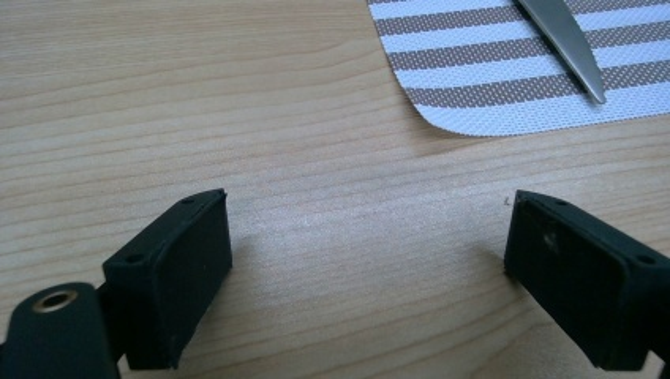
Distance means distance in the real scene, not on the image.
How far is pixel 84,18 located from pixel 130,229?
11.3 centimetres.
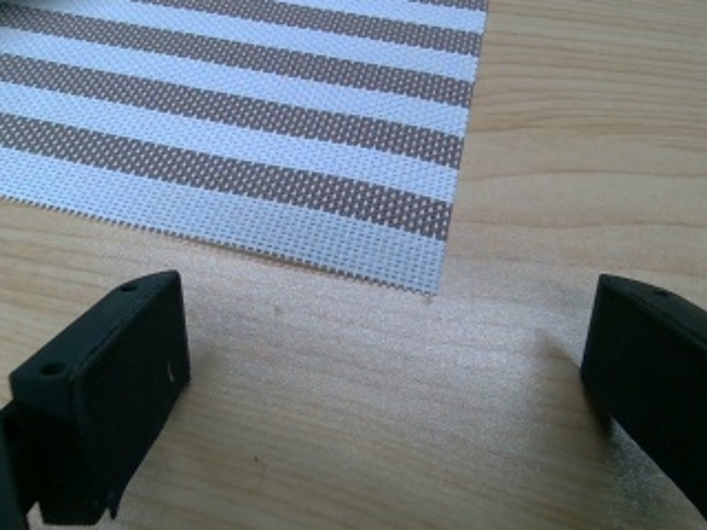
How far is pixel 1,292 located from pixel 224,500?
7.1 centimetres.
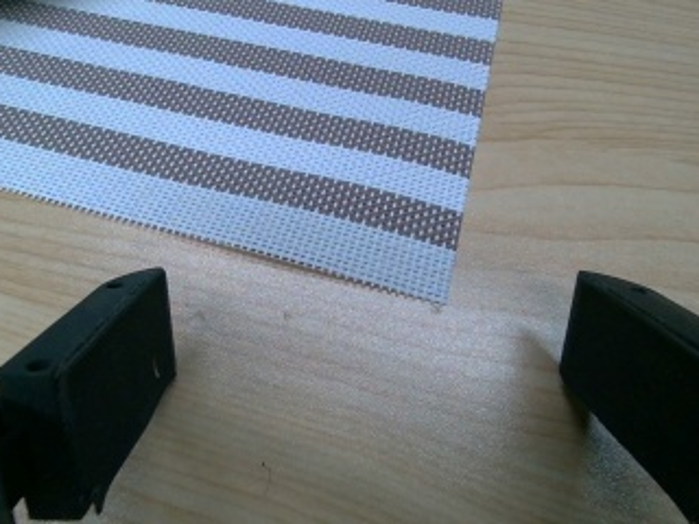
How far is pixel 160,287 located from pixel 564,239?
9.4 centimetres.
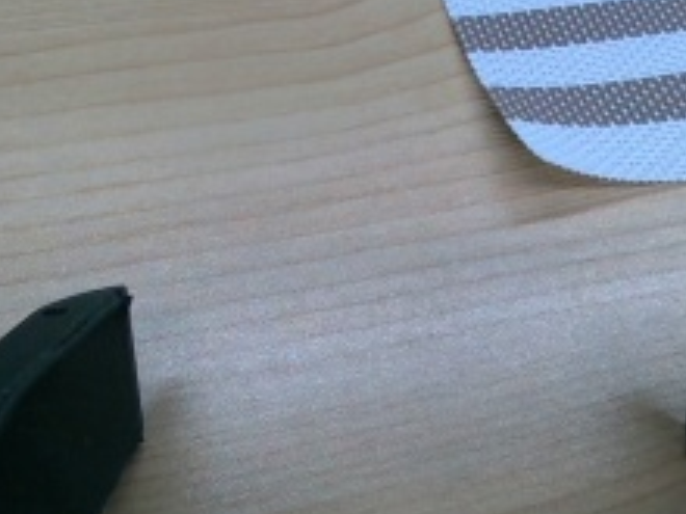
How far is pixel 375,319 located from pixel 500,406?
2.4 centimetres.
